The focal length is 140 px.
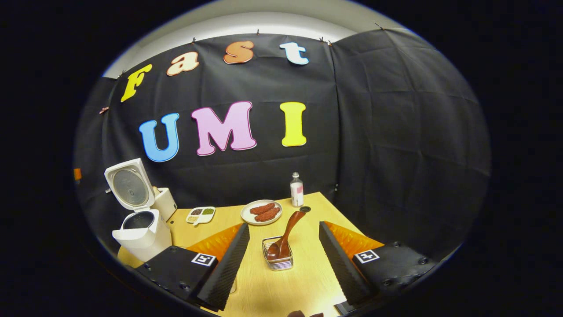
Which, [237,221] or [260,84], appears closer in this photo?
[237,221]

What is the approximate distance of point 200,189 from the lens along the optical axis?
757 millimetres

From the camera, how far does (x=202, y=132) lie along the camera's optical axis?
2.250 feet

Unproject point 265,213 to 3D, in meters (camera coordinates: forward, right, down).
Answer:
(0.603, -0.080, 0.272)

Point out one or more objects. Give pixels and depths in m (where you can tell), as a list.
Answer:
- glazed white plate (261, 212): 0.619 m
- booth wall (396, 132): 0.538 m
- wooden spoon (286, 235): 0.329 m
- clear plastic bottle (297, 189)
- pale wood-grain table (325, 211): 0.578 m
- wire metal chopstick holder (278, 263)

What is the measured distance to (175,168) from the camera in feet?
2.253

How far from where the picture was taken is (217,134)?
27.99 inches

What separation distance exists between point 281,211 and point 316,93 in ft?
2.642

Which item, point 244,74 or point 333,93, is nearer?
point 244,74

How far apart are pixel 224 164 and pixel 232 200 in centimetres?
27.3

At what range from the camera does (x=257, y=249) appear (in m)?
0.396

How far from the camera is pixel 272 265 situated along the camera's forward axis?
0.904 feet

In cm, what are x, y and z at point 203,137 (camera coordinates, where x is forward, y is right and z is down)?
(69.5, -44.6, -15.2)

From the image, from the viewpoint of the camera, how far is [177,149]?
0.667m

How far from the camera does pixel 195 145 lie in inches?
27.29

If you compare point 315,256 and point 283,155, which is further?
point 283,155

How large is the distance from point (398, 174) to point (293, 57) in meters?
1.037

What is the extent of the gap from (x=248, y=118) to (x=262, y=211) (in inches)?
22.06
